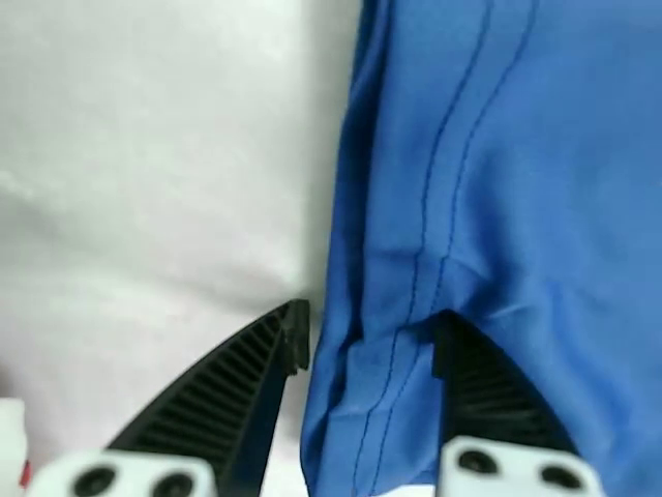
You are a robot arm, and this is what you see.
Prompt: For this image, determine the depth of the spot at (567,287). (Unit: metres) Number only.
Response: 0.122

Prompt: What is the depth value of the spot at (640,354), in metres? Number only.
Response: 0.130

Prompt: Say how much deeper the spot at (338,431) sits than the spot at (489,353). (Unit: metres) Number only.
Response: 0.037

